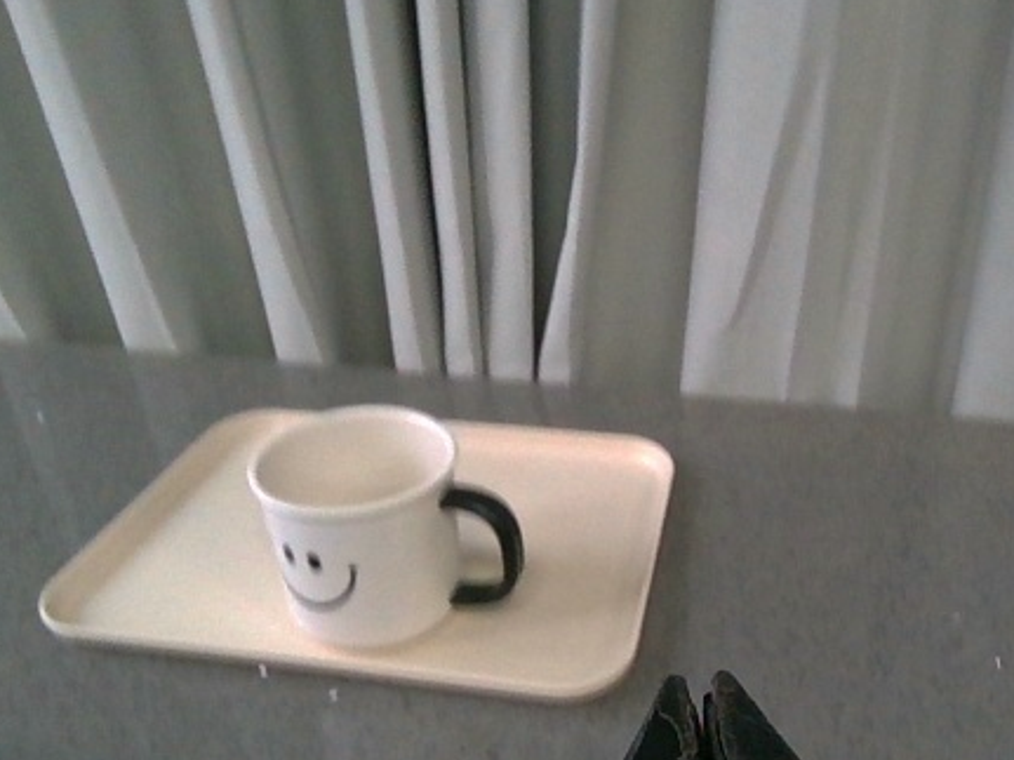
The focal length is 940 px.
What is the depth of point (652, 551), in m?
0.51
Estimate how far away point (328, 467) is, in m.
0.48
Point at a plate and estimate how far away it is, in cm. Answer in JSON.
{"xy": [177, 575], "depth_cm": 50.4}
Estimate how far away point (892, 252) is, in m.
0.60
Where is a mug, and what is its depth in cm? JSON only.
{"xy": [396, 455], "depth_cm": 47.4}
